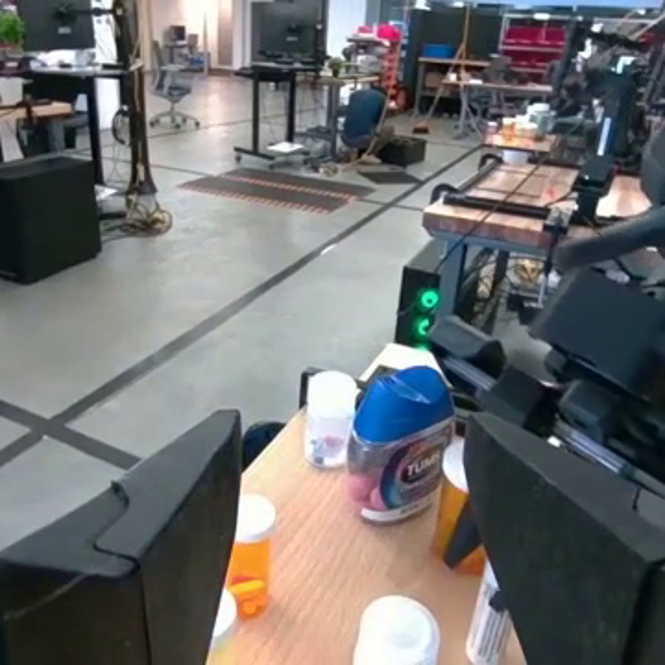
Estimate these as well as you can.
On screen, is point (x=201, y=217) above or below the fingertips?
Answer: Above.
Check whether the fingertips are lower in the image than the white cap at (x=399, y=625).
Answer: No.
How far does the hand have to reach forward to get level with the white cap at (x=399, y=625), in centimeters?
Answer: Roughly 9.1 cm.
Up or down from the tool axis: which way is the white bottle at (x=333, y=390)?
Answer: Down.
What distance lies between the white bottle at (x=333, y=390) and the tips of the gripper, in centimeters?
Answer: Roughly 30.2 cm.
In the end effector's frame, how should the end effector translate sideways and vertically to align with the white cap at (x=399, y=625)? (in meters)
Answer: 0.026 m right / 0.136 m down.
